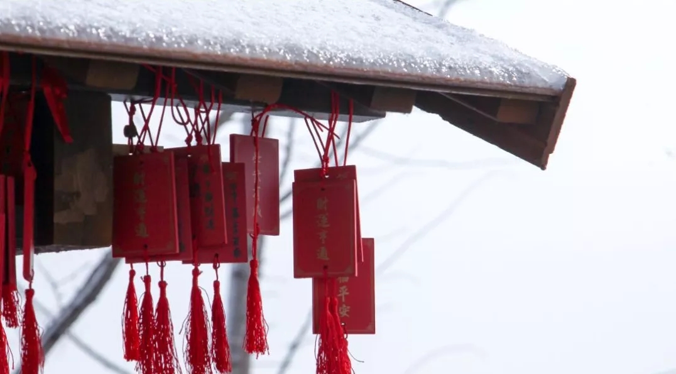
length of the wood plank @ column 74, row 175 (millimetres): 164
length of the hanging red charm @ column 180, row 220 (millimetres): 108
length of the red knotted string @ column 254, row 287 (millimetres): 262
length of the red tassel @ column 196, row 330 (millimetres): 115
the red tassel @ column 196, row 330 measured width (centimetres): 2
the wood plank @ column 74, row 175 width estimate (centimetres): 8
